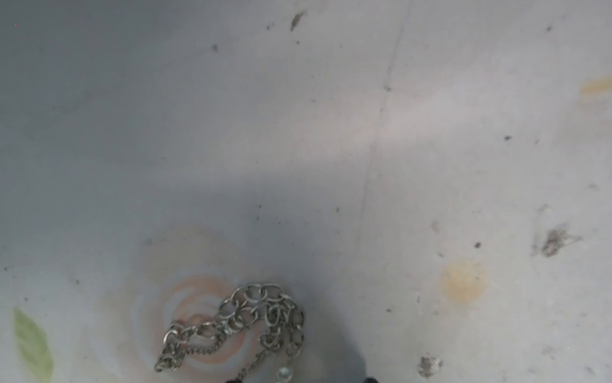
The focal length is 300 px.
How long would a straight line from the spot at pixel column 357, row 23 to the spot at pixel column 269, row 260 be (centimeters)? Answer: 6.4 cm.
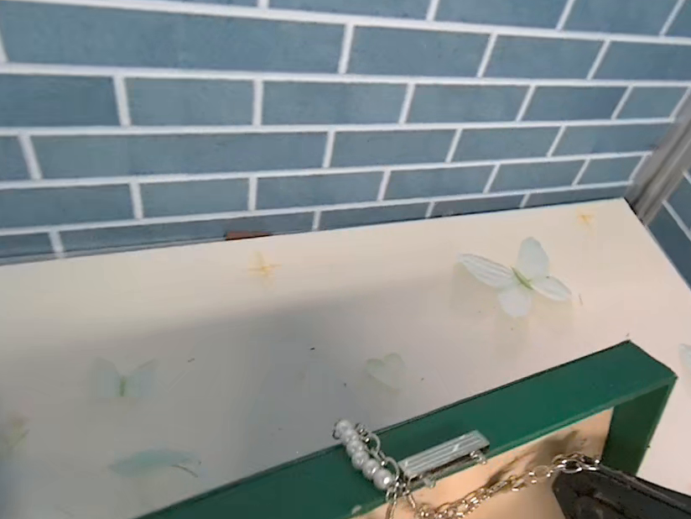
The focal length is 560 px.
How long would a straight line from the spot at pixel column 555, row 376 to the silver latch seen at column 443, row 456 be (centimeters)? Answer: 6.6 cm.
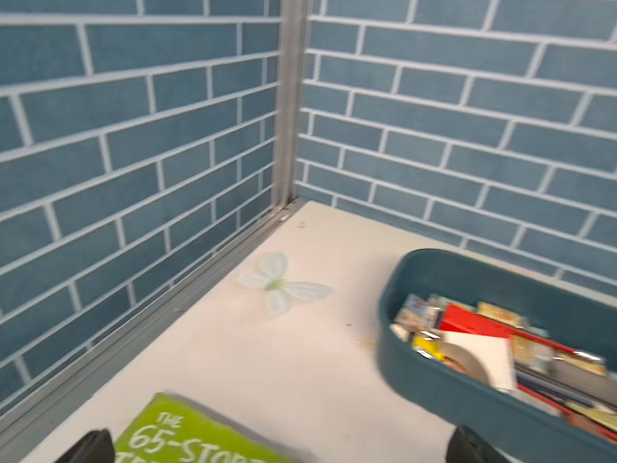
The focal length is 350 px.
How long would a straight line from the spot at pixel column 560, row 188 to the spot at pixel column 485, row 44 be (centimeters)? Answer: 19.0 cm.
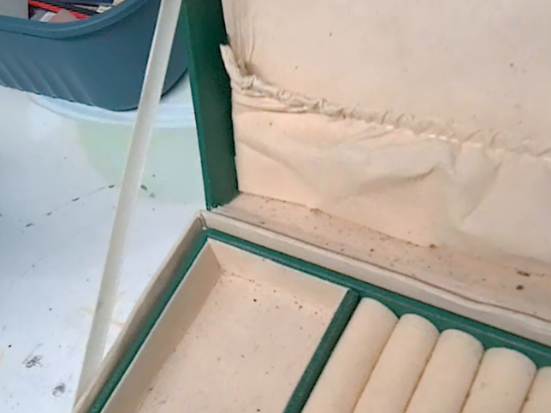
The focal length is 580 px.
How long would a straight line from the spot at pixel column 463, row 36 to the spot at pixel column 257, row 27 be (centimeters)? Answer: 6.9 cm.
